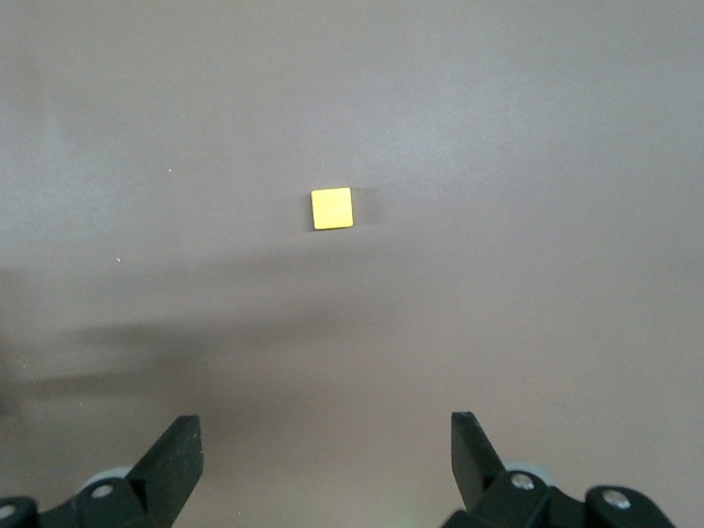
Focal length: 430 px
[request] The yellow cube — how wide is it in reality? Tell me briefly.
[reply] My estimate is 5.0 centimeters.
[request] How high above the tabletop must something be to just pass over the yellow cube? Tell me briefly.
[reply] Its top is 4.4 centimeters up.
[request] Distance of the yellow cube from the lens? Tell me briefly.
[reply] It's about 55.4 centimeters away.
